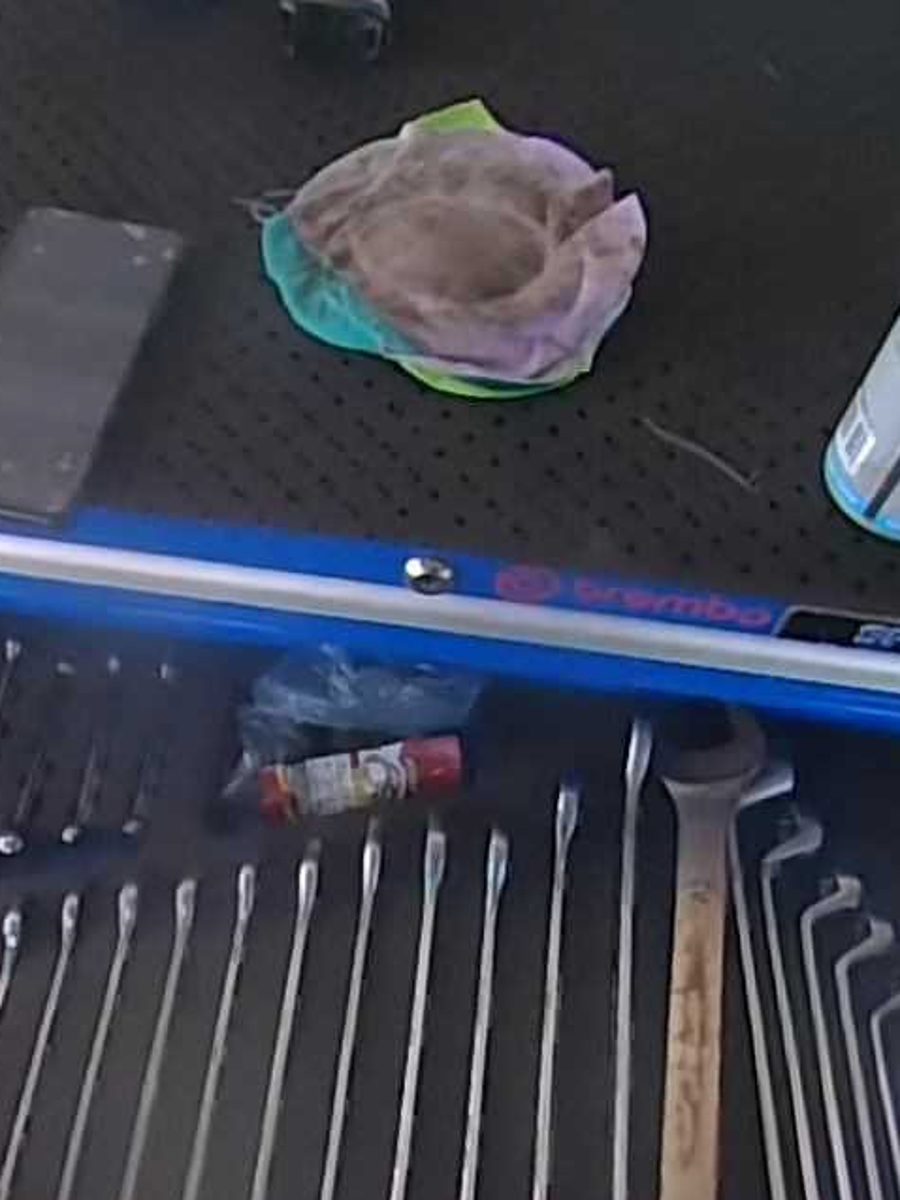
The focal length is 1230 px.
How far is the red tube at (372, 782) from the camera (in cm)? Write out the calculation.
Endpoints: (259, 799), (464, 761)
Actual size ≈ 10.4 cm
Apparent size = √((464 - 259)² + (799 - 761)²) = 208 px
Distance from the camera = focal length · actual size / apparent size = 1230 · 10.4 / 208 = 61.5 cm
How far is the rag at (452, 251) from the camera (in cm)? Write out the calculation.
Endpoints: (273, 210), (589, 371)
Actual size ≈ 15.6 cm
Apparent size = √((589 - 273)² + (371 - 210)²) = 355 px
Distance from the camera = focal length · actual size / apparent size = 1230 · 15.6 / 355 = 54.1 cm
